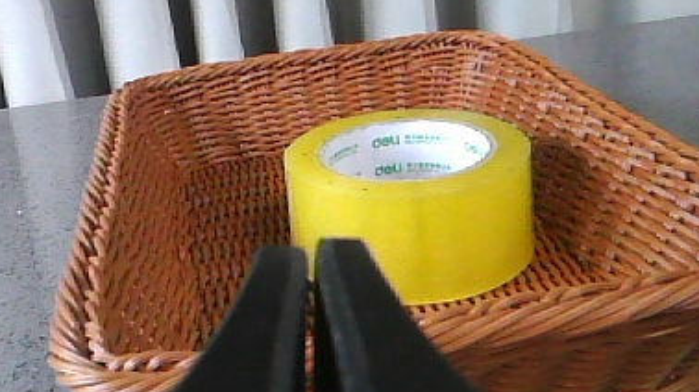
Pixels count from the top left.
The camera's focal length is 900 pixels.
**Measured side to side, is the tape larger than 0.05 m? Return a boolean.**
true

